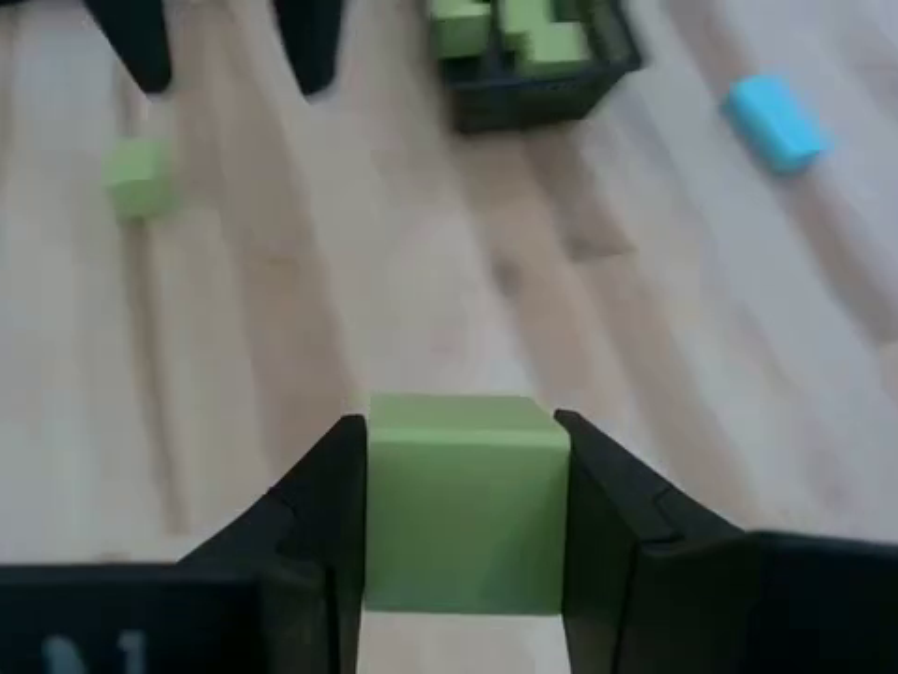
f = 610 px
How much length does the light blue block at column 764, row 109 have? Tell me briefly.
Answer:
Approximately 0.064m.
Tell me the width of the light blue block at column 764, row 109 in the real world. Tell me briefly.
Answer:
It's about 0.034m across.
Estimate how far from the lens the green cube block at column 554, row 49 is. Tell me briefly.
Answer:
That's 0.347m.
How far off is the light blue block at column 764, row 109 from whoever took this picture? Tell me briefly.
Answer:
Looks like 0.354m.
